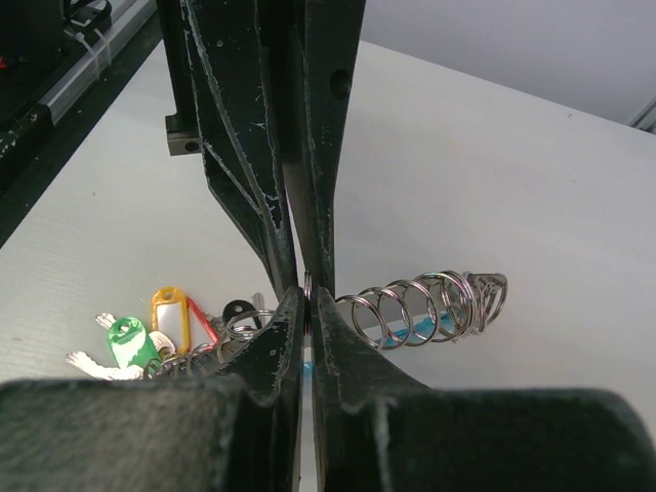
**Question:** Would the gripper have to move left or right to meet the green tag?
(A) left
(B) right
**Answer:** A

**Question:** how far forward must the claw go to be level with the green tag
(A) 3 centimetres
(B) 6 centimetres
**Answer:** A

